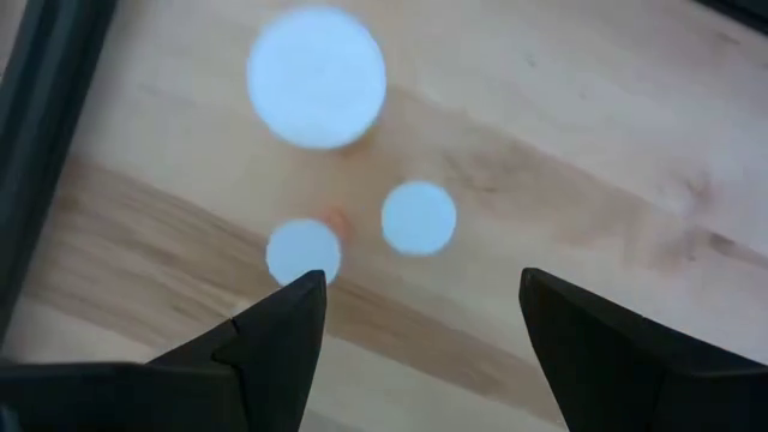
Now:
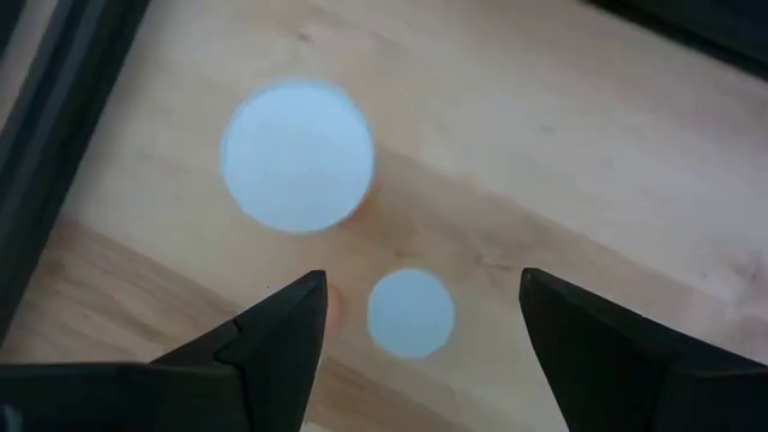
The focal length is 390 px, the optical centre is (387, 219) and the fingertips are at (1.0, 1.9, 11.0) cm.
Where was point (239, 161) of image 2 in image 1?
[265, 81]
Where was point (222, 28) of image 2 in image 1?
out of view
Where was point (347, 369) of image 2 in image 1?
[353, 284]
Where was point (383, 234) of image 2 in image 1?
[383, 162]
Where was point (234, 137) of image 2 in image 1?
[259, 60]
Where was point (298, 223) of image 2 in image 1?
[318, 137]
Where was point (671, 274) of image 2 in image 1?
[632, 191]
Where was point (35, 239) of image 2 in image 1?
[48, 176]
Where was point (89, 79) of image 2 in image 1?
[89, 10]
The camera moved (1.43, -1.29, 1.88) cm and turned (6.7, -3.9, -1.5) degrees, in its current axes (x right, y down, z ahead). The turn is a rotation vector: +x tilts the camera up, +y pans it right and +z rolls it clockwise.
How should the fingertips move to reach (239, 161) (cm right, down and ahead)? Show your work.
In image 1: (265, 81)
Lens distortion: small
Without the rotation = (265, 81) rotated by (-6.7, 3.9, 1.5) degrees = (300, 130)
Disparity in x = 300 - 239 = 61 px
Pixels from centre = 300 - 387 = -87 px
Depth = (focal length × move right - pixels from centre × move ahead) / disparity = (390 × 1.43 - (-87) × 1.88) / 61 = (557.7 - (-163.56)) / 61 = 721.26 / 61 = 11.8 cm
Right of the camera = (x - centre x) × depth / focal length = (239 - 387) × 11.8 / 390 = -4.5 cm
Down from the camera = (y - centre y) × depth / focal length = (161 - 219) × 11.8 / 390 = -1.8 cm
From the fingertips = (right, down, depth) - fingertips = (-4.5, -1.8, 11.8) - (1.0, 1.9, 11.0) = (-5.5, -3.7, 0.8) cm
Between the fingers? no
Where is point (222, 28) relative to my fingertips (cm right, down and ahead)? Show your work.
In image 1: out of view, so can't triangulate
Estimated depth ≈ 18.5 cm
Right of the camera ≈ -7.9 cm
Down from the camera ≈ -9.2 cm
From the fingertips = (right, down, depth) - fingertips = (-7.9, -9.2, 18.5) - (1.0, 1.9, 11.0) = (-8.9, -11.1, 7.5) cm
Between the fingers? no
